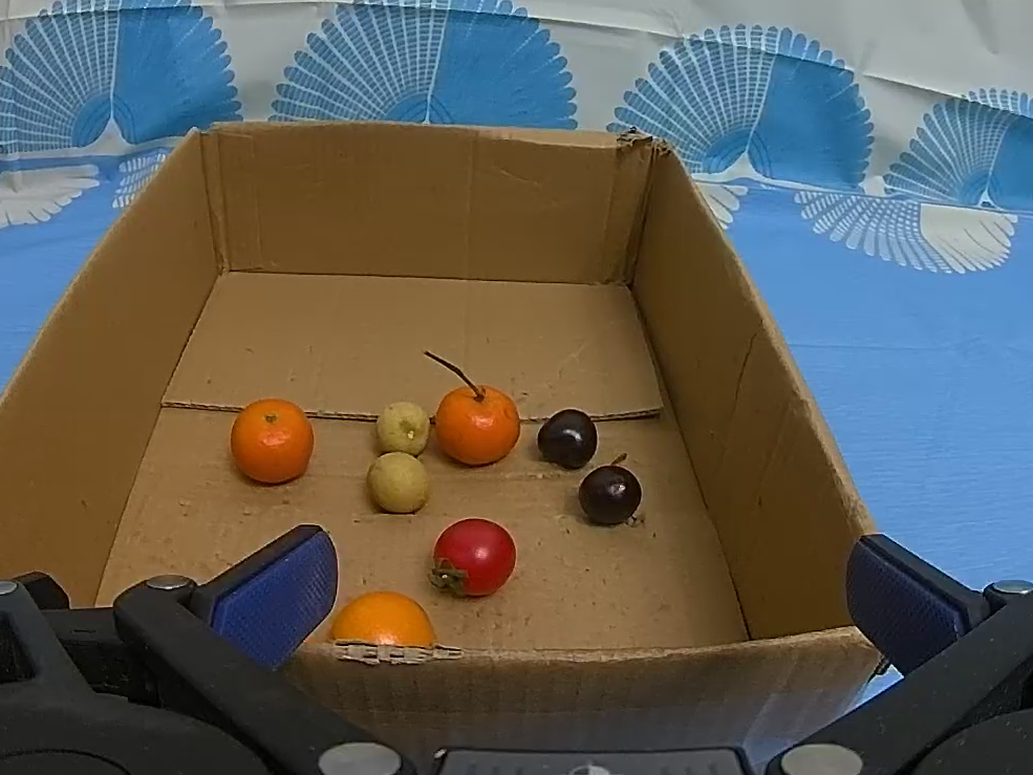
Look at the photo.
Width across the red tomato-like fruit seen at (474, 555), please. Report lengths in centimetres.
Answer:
3 centimetres wide.
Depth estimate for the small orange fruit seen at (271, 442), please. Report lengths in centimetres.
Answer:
Depth: 34 centimetres.
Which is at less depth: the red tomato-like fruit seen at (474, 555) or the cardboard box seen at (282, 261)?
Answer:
The red tomato-like fruit is nearer.
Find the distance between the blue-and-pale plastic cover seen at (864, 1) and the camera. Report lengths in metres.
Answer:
0.69 metres.
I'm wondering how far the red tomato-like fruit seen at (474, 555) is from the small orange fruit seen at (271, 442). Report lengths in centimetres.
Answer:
Close to 11 centimetres.
